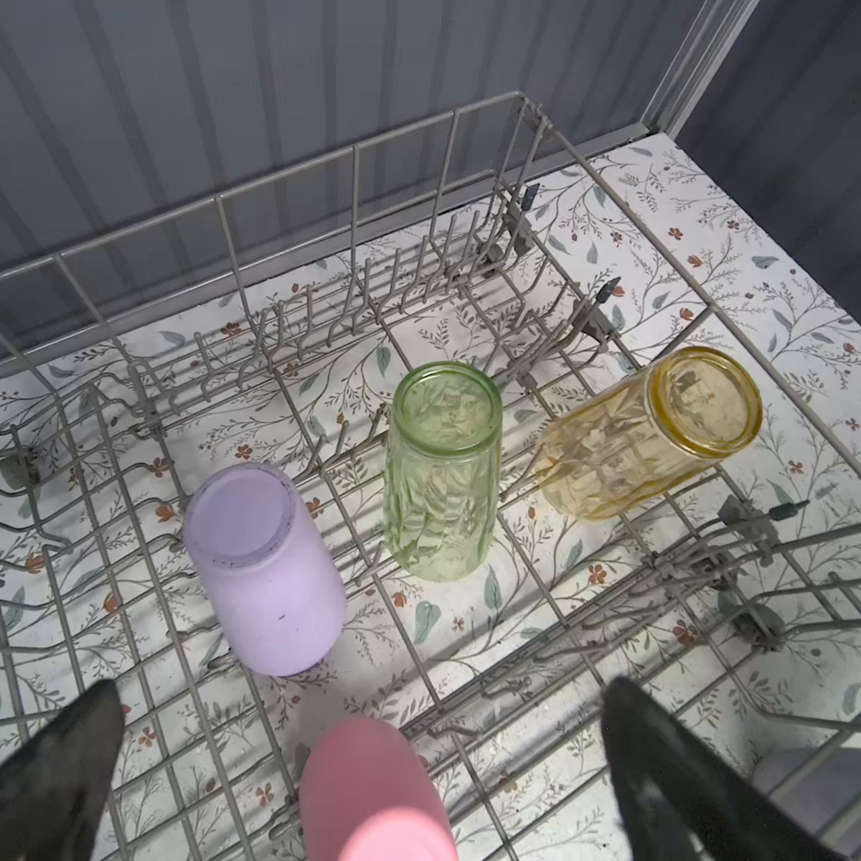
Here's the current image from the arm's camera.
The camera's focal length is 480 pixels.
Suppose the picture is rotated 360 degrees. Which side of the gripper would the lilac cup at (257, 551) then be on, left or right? Left
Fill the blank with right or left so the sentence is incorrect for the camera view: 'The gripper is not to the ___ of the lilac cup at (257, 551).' Right
